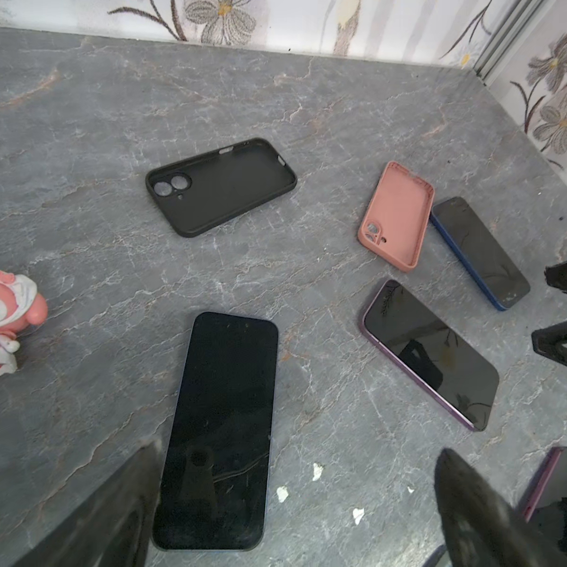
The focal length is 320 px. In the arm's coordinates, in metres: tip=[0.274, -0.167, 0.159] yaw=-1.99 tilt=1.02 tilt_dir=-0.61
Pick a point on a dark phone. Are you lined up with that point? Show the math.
Dark phone: at (210, 514)
Where the gripper would land if lowered straight down: (233, 470)
Offset right in the picture: about -0.013 m
Offset up in the picture: about -0.023 m
Picture right, in the arm's axes = (cos(yaw), sin(yaw)) = (cos(-1.99), sin(-1.99)) = (-0.407, -0.913)
Picture up, in the arm's axes = (-sin(yaw), cos(yaw)) = (0.913, -0.407)
Move = offset right * picture right + offset up * picture up = -0.013 * (-0.407, -0.913) + (-0.023) * (0.913, -0.407) = (-0.016, 0.021) m
Target = tip + move = (0.274, -0.167) + (-0.016, 0.021) = (0.258, -0.146) m
Length of the move = sqrt((-0.016)^2 + 0.021^2) = 0.026 m
Lined up (within 0.02 m)? 0.026 >= 0.02, so no
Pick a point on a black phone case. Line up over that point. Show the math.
Black phone case: at (238, 176)
Where the gripper would land if lowered straight down: (233, 470)
Offset right in the picture: about -0.017 m
Offset up in the picture: about 0.260 m
Picture right, in the arm's axes = (cos(yaw), sin(yaw)) = (cos(-1.99), sin(-1.99)) = (-0.407, -0.913)
Picture up, in the arm's axes = (-sin(yaw), cos(yaw)) = (0.913, -0.407)
Move = offset right * picture right + offset up * picture up = -0.017 * (-0.407, -0.913) + 0.260 * (0.913, -0.407) = (0.244, -0.090) m
Target = tip + move = (0.274, -0.167) + (0.244, -0.090) = (0.518, -0.257) m
Length of the move = sqrt(0.244^2 + (-0.090)^2) = 0.260 m
Lined up already (within 0.02 m)? 0.260 >= 0.02, so no
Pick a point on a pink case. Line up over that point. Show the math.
Pink case: at (396, 219)
Where the gripper would land if lowered straight down: (233, 470)
Offset right in the picture: about 0.177 m
Offset up in the picture: about 0.250 m
Picture right, in the arm's axes = (cos(yaw), sin(yaw)) = (cos(-1.99), sin(-1.99)) = (-0.407, -0.913)
Picture up, in the arm's axes = (-sin(yaw), cos(yaw)) = (0.913, -0.407)
Move = offset right * picture right + offset up * picture up = 0.177 * (-0.407, -0.913) + 0.250 * (0.913, -0.407) = (0.156, -0.263) m
Target = tip + move = (0.274, -0.167) + (0.156, -0.263) = (0.430, -0.430) m
Length of the move = sqrt(0.156^2 + (-0.263)^2) = 0.306 m
Lined up already (within 0.02 m)? 0.306 >= 0.02, so no
